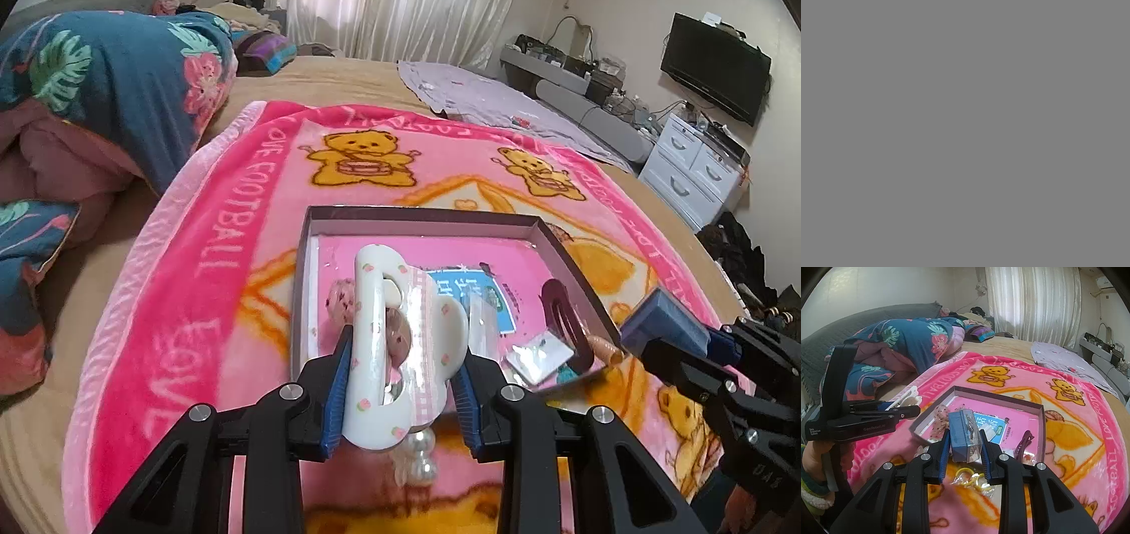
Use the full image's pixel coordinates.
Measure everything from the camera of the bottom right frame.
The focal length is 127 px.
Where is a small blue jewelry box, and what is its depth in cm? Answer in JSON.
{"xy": [963, 438], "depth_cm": 9.9}
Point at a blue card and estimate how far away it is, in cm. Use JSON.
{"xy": [993, 426], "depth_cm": 31.5}
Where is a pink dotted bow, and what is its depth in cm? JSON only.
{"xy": [939, 419], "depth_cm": 31.5}
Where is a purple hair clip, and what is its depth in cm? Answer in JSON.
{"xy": [1024, 440], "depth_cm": 24.9}
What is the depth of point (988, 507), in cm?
16.0
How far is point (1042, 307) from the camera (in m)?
1.556
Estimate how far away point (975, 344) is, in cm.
114.9
